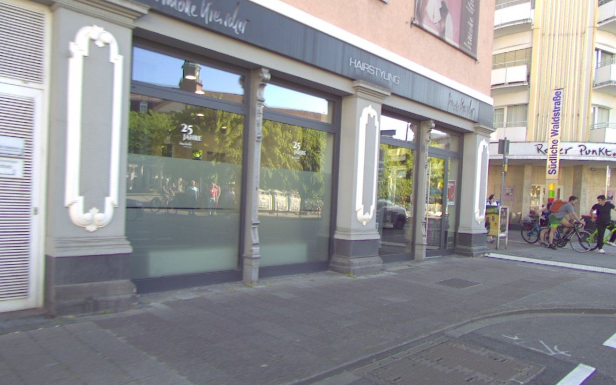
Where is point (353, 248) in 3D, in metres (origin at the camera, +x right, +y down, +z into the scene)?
(0.78, 0.94, 8.12)

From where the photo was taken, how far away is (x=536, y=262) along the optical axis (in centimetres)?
1091

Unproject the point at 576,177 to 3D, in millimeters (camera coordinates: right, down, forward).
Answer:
(14853, -801, 27250)

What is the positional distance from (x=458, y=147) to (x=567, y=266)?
3.62 m

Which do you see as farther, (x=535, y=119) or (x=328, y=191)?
(x=535, y=119)

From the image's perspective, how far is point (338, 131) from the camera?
27.2ft

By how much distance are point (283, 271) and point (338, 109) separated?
294 centimetres

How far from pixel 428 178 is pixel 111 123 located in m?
8.71

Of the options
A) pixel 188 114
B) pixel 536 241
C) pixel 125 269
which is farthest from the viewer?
pixel 536 241

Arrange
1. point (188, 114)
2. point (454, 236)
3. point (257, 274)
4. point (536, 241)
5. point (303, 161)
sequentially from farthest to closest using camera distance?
point (536, 241)
point (454, 236)
point (188, 114)
point (303, 161)
point (257, 274)

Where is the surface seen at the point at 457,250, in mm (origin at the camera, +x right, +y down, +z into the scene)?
(3709, 1403, 11937)

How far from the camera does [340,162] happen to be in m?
8.28

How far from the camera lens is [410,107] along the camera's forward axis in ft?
31.2

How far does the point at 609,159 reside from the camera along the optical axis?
2484 centimetres

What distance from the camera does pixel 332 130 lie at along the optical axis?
8.50 m

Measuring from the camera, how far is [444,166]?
11365 millimetres

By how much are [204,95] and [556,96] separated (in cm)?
1931

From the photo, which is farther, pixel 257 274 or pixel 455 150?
pixel 455 150

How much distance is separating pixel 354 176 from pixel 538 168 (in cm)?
2271

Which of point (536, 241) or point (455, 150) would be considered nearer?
point (455, 150)

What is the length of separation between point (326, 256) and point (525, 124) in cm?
2063

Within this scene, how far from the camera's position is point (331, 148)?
850 cm

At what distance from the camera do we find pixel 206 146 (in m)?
12.5
